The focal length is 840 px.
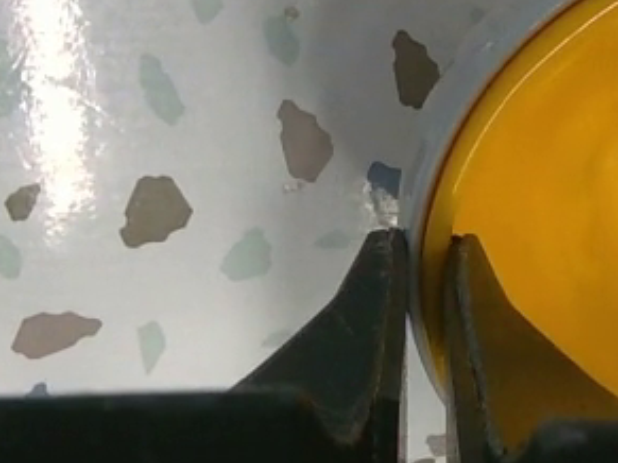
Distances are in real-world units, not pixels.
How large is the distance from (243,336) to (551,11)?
12.6cm

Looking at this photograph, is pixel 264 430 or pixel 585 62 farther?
pixel 585 62

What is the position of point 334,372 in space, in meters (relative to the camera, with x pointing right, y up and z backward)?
(0.003, -0.014, -0.089)

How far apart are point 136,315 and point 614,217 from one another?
0.385 ft

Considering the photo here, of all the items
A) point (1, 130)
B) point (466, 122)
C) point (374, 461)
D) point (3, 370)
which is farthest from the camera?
point (3, 370)

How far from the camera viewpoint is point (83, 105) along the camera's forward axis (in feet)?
0.623

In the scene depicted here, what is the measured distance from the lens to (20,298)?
0.211 metres

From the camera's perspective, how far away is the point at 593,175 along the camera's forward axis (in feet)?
0.554

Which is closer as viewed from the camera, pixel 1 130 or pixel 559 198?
pixel 559 198

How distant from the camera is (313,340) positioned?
0.099 meters

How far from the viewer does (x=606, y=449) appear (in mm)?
32

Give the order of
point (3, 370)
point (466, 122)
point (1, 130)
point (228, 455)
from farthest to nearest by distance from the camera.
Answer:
1. point (3, 370)
2. point (1, 130)
3. point (466, 122)
4. point (228, 455)

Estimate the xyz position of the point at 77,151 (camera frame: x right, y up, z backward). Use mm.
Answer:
(-51, 18, -195)

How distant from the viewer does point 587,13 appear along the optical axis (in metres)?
0.124

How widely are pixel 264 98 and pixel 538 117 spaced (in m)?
0.066

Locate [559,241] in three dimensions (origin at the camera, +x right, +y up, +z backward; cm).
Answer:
(5.3, -0.2, -17.3)

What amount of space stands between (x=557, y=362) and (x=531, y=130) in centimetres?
7.8

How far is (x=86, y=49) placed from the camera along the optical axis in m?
0.184

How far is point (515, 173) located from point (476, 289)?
5.3 cm

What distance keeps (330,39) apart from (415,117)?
2.8cm

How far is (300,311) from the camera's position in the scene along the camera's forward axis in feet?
0.722

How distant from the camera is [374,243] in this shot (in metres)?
0.142
